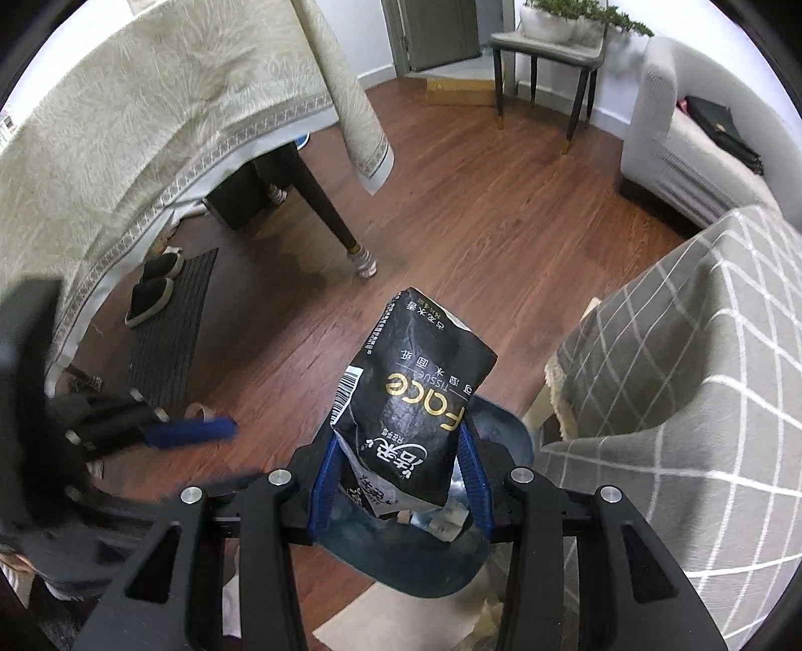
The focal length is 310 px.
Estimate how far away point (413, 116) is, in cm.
117.1
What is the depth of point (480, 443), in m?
0.10
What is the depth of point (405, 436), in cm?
10.2
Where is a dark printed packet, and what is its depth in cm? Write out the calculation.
Pixel: (405, 392)
Edges: (339, 382), (458, 424)
Size in pixels = √((458 − 339)² + (424 − 382)²) = 126 px
Real size ≈ 4.7 cm
Depth = focal length × real size / size in pixels = 310 × 4.7 / 126 = 11.6 cm
